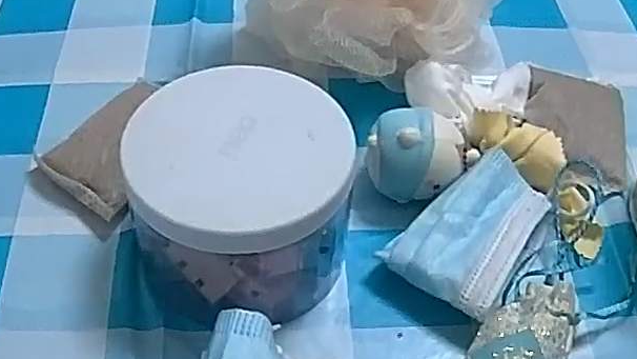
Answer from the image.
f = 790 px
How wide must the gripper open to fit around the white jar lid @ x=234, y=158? 9.6 cm
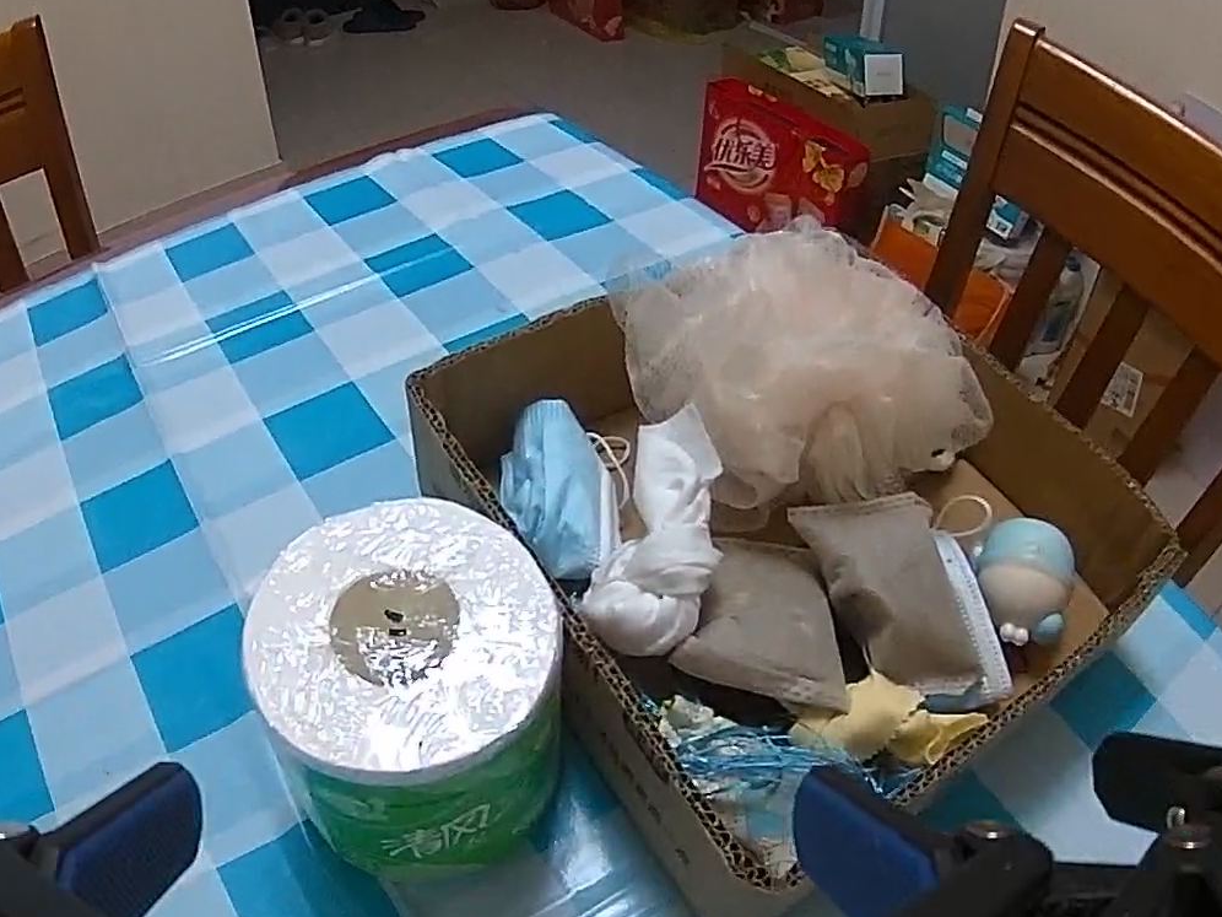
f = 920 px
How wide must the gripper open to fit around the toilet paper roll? 9.0 cm
